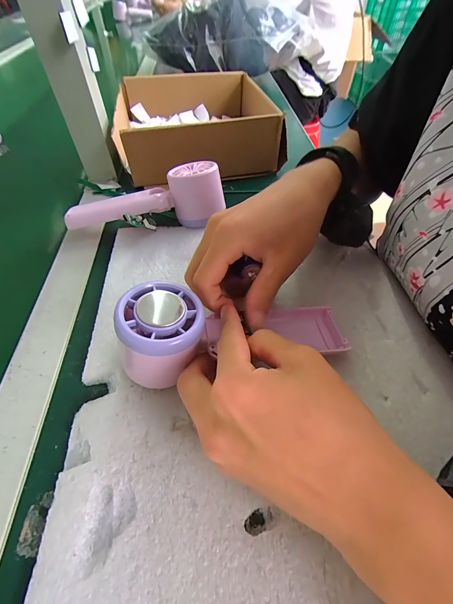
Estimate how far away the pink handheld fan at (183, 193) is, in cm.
30.8
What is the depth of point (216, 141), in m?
0.394
